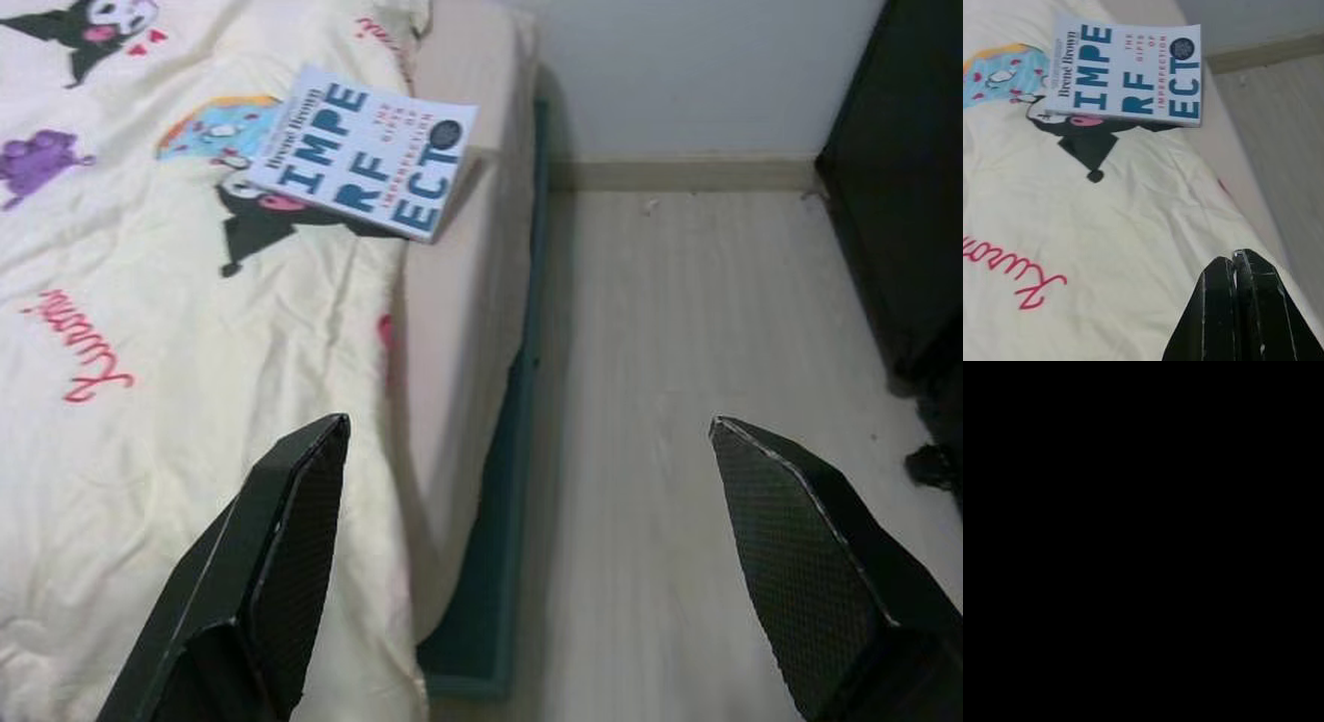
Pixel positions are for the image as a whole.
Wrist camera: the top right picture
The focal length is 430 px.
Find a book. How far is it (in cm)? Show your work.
Pixel: (1128, 70)
Endpoints: (1050, 65), (1202, 77)
Apparent span = sqrt((1202 - 1050)^2 + (77 - 65)^2) = 152 px
Physical span ≈ 19.5 cm
Distance = focal length * physical span / apparent span = 430 * 19.5 / 152 = 55.2 cm
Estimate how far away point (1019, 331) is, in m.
0.373
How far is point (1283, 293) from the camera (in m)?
0.082
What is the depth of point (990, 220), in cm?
43.0
